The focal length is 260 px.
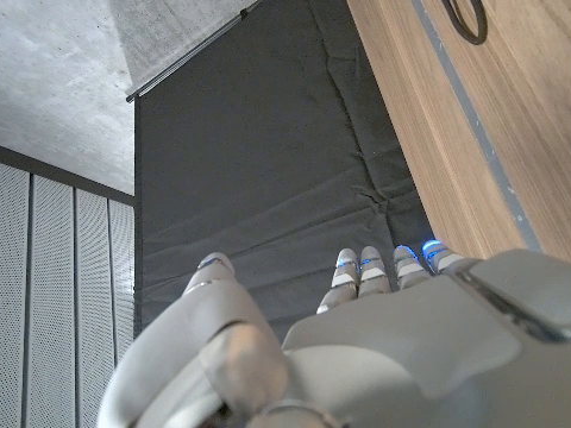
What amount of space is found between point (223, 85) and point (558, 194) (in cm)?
95.1

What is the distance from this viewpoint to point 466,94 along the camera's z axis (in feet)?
0.800

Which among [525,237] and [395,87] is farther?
[395,87]

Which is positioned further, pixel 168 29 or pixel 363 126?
pixel 168 29

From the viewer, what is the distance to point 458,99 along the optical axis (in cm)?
26.0

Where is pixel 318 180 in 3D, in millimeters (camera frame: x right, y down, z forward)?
(87, -80, 692)

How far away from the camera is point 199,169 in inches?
34.96

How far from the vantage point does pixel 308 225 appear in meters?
0.676

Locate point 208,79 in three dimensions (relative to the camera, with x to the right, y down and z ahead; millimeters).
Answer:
(-271, -441, 981)

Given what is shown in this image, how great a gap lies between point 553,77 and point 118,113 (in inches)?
58.09

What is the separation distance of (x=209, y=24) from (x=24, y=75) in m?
0.697

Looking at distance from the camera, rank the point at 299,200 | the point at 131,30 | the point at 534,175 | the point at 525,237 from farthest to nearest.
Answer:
the point at 131,30 > the point at 299,200 > the point at 525,237 > the point at 534,175

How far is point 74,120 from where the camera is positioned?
1.250m

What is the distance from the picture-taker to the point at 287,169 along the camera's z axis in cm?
74.2

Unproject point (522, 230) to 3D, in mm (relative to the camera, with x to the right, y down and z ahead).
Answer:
(200, 13, 212)

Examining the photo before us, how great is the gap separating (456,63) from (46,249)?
1746mm

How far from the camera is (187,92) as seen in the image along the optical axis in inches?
40.06

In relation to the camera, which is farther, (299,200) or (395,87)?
(299,200)

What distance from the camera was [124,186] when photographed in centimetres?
177.6

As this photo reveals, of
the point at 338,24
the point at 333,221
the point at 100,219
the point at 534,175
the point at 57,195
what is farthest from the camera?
the point at 100,219

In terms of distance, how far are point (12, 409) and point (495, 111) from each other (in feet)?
5.560

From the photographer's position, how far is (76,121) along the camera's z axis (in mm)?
1258

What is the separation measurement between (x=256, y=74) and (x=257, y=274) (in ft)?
1.926
